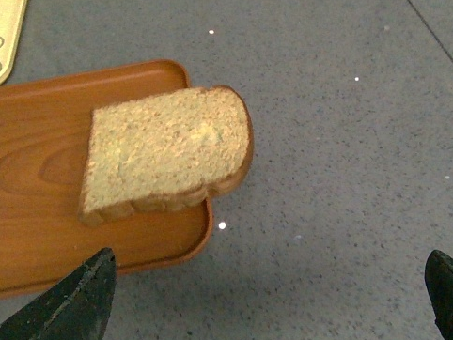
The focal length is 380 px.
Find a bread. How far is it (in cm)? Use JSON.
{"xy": [171, 150], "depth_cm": 30.4}
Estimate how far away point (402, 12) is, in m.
0.437
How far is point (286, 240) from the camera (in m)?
0.288
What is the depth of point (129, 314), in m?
0.263
